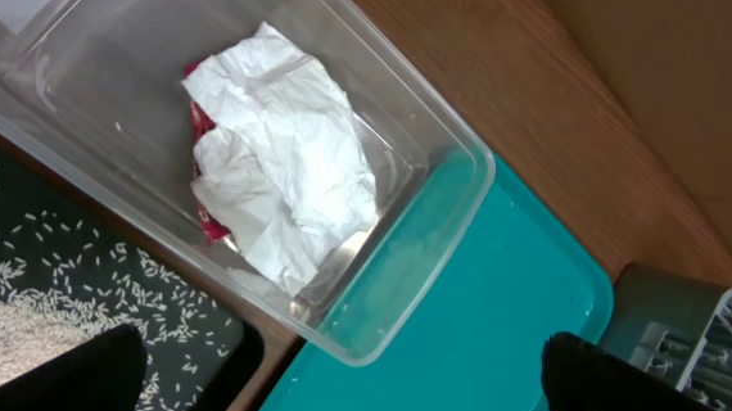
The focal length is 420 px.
[request] right shift needed to reach the teal serving tray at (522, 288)? Yes or no?
[reply] Yes
[request] From where this photo was taken, how far away is the teal serving tray? (in centimetres)
[reply] 45.8
